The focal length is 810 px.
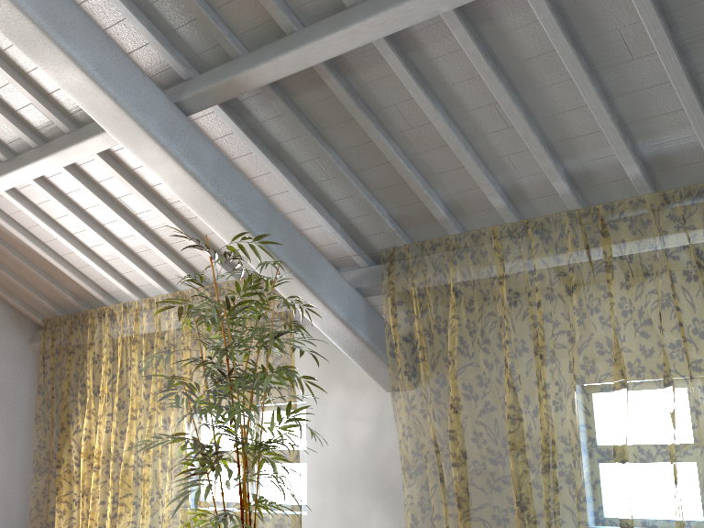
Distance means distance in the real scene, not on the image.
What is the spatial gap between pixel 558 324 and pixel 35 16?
8.64 meters

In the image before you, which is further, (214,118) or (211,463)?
(214,118)

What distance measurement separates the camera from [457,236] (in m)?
12.0

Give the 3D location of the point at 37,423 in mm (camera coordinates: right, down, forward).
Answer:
(-7152, 3634, 18218)

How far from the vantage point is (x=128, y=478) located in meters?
23.3

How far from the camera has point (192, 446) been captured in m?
5.07

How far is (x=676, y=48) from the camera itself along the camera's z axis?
4.00m

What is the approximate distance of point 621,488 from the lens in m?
14.2

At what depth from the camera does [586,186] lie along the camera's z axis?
4977 mm

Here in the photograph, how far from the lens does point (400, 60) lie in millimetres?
4449

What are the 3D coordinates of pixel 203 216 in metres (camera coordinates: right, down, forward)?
(-0.96, -0.31, 5.24)

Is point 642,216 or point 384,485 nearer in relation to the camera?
point 384,485

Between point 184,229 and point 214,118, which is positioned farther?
point 184,229

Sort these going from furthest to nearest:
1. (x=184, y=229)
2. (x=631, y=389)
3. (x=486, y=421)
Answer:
1. (x=486, y=421)
2. (x=631, y=389)
3. (x=184, y=229)

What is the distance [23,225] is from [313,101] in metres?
3.51

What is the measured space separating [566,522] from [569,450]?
2.92 ft

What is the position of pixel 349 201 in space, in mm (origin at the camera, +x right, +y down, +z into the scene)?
(-17, -439, 5667)

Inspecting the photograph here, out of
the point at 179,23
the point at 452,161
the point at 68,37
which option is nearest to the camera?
the point at 68,37

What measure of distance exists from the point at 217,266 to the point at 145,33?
2401mm

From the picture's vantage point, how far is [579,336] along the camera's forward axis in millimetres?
10847

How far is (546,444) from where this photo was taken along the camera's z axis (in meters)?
14.6

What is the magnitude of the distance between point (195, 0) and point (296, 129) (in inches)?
40.8

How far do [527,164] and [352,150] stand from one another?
1.10m
